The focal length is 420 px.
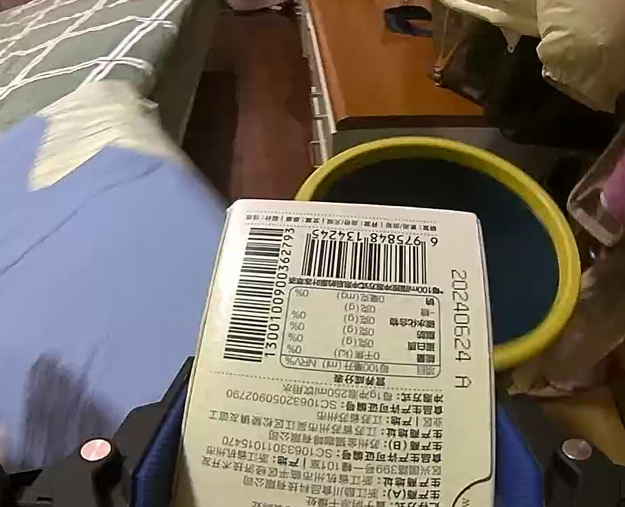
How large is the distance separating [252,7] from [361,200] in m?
2.678

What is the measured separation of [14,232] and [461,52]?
2.235 ft

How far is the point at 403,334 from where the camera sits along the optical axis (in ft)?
0.300

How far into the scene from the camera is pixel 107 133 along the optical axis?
12.32 inches

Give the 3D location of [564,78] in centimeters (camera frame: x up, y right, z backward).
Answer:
(15.7, 22.2, -30.5)

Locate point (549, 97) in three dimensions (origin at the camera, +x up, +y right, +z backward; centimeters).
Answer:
(18.5, 27.5, -41.5)

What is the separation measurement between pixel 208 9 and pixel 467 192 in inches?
63.81

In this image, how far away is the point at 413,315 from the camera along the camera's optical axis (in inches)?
3.69

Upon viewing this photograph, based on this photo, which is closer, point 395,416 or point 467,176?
point 395,416

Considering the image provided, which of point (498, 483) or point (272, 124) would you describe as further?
point (272, 124)

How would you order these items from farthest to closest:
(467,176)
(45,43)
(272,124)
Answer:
1. (272,124)
2. (45,43)
3. (467,176)

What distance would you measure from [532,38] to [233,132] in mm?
1537

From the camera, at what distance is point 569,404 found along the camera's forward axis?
23.00 inches

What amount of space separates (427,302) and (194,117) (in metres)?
1.961

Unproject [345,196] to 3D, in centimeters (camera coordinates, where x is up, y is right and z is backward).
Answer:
(5.3, 3.0, -38.6)

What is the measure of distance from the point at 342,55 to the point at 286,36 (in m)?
1.838

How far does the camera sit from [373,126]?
25.53 inches

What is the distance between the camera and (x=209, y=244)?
249 millimetres

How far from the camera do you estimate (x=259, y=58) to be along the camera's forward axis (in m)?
2.200

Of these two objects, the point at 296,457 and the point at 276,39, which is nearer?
the point at 296,457

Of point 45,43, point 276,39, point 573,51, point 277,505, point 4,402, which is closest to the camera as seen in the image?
point 277,505

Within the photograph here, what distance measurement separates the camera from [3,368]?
0.635 feet

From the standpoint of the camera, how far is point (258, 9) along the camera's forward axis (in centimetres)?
252.4
